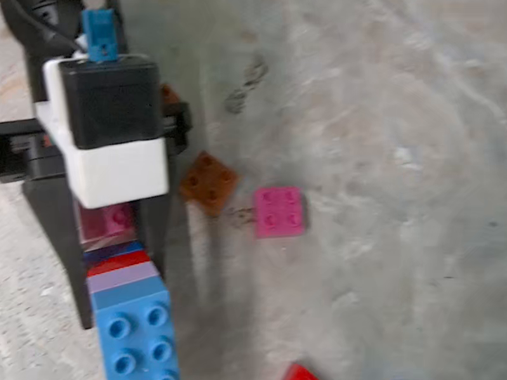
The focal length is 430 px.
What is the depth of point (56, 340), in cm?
26.9
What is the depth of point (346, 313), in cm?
29.7
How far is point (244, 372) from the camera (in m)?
0.279
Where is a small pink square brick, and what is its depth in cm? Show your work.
Pixel: (276, 202)
Edge pixels: (255, 213), (302, 210)
Size in pixels = √((302 − 255)² + (213 − 210)²) = 47 px
True size ≈ 3.2 cm
Distance = focal length × true size / size in pixels = 430 × 3.2 / 47 = 29.3 cm
